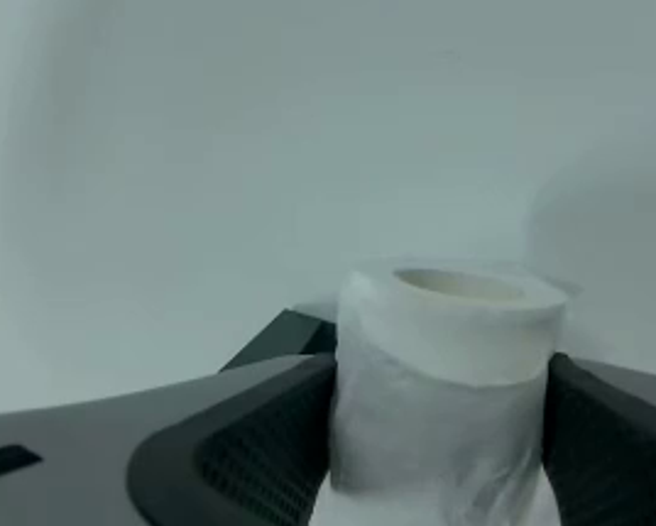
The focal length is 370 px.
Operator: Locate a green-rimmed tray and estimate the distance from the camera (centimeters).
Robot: I can't answer that: there isn't a green-rimmed tray in the photo.
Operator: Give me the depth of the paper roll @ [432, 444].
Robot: The distance from the camera to the paper roll @ [432, 444] is 8 cm.
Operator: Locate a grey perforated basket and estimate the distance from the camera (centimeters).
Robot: No grey perforated basket in view, so I can't say.
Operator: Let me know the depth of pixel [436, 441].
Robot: The distance between the lens and pixel [436, 441] is 8 cm.
